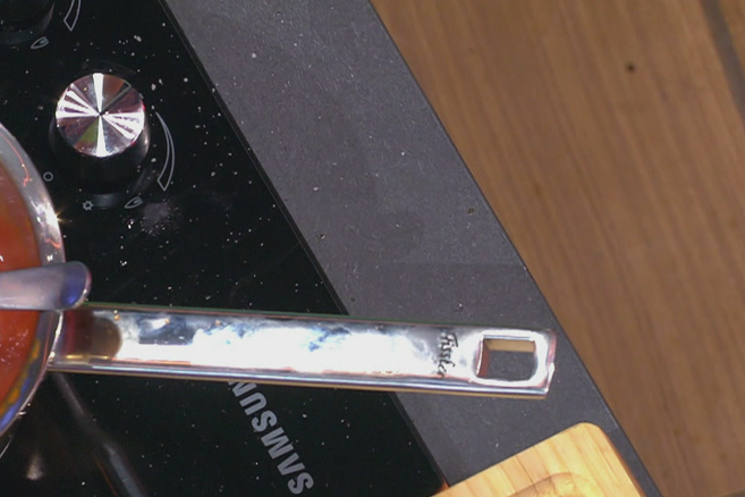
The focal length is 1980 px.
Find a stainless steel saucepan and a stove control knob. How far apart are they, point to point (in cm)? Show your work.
Stainless steel saucepan: at (51, 340), depth ≈ 69.7 cm
Stove control knob: at (101, 128), depth ≈ 77.5 cm
Gap across the image ≈ 8.7 cm
Depth gap = 77.5 − 69.7 = 7.8 cm
Total distance = √(gap across the image² + depth gap²) = √(8.7² + 7.8²) = 11.7 cm
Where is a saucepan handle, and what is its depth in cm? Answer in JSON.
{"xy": [301, 352], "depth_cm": 68.2}
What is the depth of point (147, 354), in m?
0.691
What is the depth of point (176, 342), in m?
0.688
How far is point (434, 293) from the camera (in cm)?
81.1
